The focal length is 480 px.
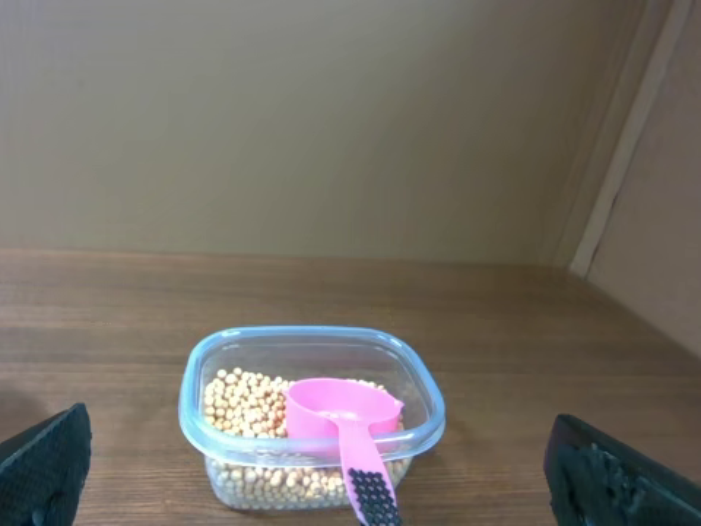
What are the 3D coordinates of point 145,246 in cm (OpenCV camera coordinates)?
(-26.1, -2.1, 58.7)

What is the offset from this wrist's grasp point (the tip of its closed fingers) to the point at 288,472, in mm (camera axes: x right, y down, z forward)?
(-28, 82, 166)

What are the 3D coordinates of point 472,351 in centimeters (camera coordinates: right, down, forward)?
(12.4, 9.0, 49.4)

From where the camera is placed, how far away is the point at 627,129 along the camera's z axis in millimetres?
663

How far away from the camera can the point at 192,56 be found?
0.509m

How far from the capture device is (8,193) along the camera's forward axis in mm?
521

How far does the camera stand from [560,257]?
742 millimetres

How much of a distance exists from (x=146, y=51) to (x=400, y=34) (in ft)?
0.939

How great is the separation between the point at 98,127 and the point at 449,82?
0.418 m

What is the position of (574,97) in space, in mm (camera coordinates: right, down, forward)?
(293, -217, 637)

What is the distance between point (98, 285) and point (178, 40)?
281mm

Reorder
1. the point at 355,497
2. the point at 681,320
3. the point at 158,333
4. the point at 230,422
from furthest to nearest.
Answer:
the point at 681,320, the point at 158,333, the point at 230,422, the point at 355,497

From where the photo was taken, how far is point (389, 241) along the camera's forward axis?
667mm

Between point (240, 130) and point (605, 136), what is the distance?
49.2 centimetres

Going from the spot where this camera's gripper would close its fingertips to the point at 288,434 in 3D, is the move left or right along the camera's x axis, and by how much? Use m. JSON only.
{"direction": "left", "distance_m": 0.032}

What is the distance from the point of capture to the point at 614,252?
2.239ft

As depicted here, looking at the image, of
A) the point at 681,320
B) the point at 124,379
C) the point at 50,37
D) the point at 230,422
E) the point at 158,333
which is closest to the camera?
the point at 230,422

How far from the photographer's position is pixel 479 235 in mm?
697

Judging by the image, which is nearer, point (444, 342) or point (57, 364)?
point (57, 364)

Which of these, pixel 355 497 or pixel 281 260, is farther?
pixel 281 260

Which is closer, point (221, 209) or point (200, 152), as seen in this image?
point (200, 152)

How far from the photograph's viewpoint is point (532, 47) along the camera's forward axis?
0.595 meters

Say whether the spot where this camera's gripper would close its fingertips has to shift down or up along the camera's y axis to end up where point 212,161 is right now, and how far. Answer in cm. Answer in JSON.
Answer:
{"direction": "up", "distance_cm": 15.7}

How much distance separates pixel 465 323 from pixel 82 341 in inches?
15.44

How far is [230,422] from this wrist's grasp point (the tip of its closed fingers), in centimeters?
22.2

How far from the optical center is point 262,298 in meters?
0.526

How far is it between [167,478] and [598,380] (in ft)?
1.328
